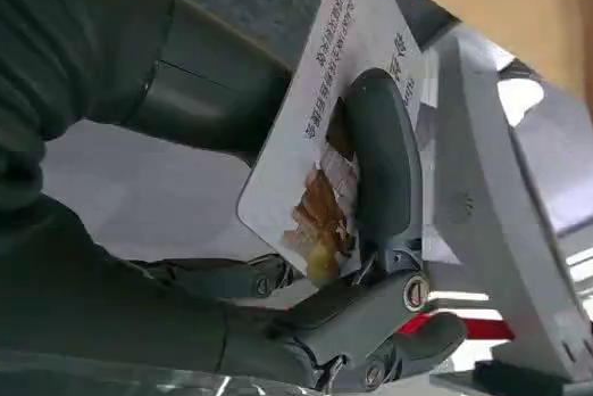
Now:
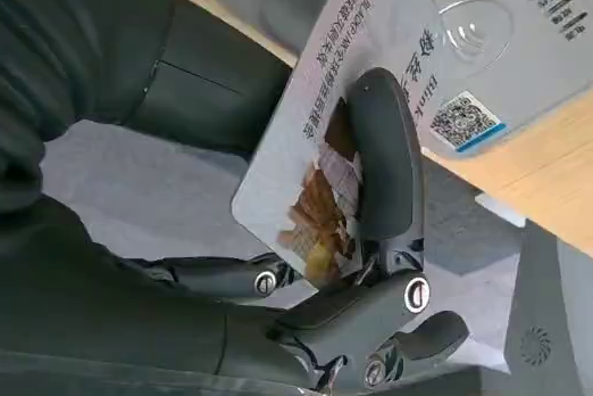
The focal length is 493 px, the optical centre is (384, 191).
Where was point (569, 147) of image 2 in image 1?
out of view
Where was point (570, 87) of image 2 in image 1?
out of view
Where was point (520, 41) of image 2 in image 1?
out of view
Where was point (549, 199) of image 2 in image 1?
out of view
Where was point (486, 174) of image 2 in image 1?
out of view
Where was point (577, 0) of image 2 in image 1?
out of view
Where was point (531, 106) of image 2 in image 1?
out of view
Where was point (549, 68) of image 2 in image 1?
out of view
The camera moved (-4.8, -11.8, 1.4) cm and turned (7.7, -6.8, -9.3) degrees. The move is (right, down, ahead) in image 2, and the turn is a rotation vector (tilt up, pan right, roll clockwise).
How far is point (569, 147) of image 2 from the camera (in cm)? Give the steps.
Same point in image 1: out of view, so can't triangulate
Depth by eye ≈ 25.2 cm
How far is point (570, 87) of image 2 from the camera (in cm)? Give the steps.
Same point in image 1: out of view, so can't triangulate
Depth by eye ≈ 17.8 cm
